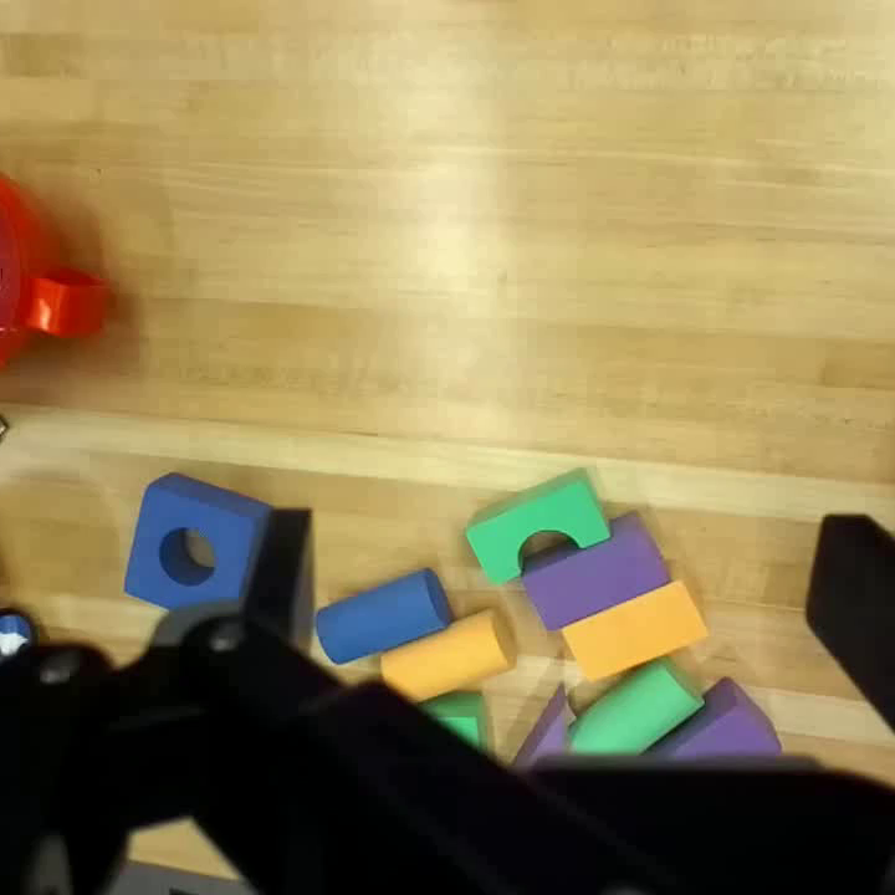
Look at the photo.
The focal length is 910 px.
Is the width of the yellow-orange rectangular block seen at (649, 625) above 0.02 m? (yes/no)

Yes

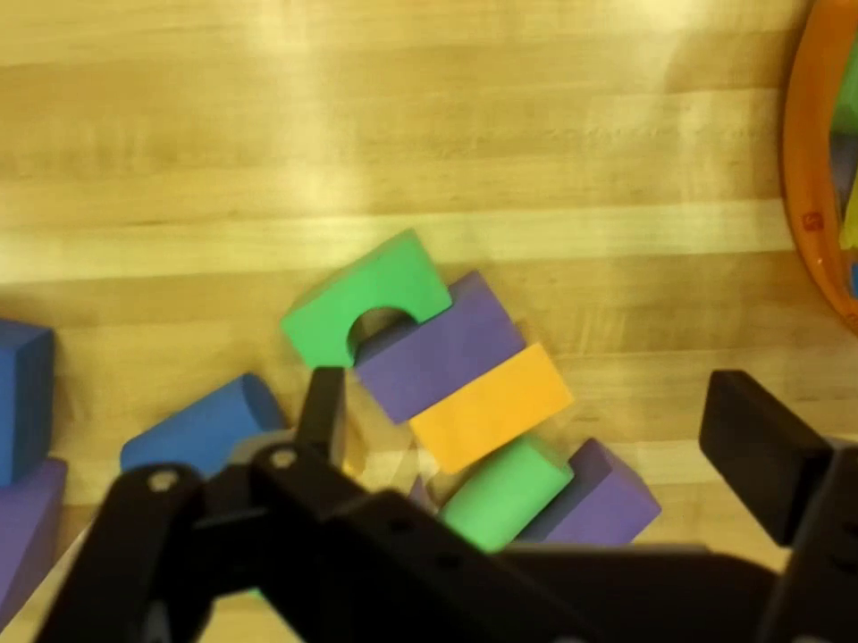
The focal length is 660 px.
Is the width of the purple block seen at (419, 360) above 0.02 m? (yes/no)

Yes

